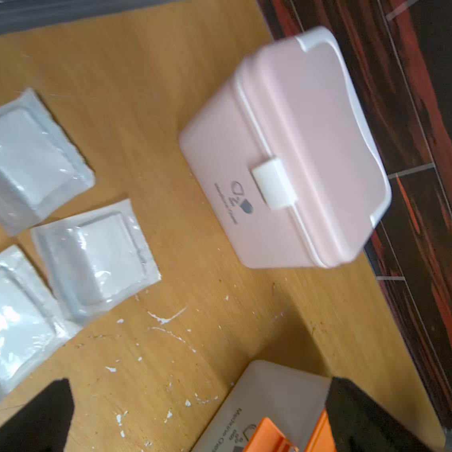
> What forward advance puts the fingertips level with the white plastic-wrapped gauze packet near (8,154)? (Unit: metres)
~0.192 metres
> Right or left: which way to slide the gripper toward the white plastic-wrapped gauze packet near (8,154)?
left
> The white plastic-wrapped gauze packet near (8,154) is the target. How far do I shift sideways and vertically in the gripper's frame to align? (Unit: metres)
0.171 metres left and 0.044 metres up
